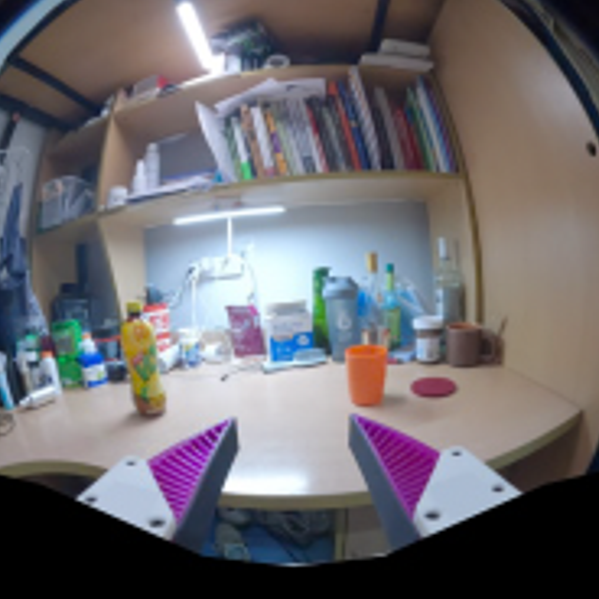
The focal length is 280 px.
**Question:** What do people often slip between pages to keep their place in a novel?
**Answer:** A bookmark

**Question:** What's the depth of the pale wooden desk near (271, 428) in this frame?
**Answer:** 409 mm

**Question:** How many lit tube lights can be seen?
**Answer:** Two

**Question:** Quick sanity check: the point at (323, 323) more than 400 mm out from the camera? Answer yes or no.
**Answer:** yes

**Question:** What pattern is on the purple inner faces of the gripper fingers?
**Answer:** Ridges or stripes

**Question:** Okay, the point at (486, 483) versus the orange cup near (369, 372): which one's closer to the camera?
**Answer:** the point at (486, 483)

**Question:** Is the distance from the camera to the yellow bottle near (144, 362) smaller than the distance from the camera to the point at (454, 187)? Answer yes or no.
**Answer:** yes

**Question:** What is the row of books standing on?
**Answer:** A wooden shelf

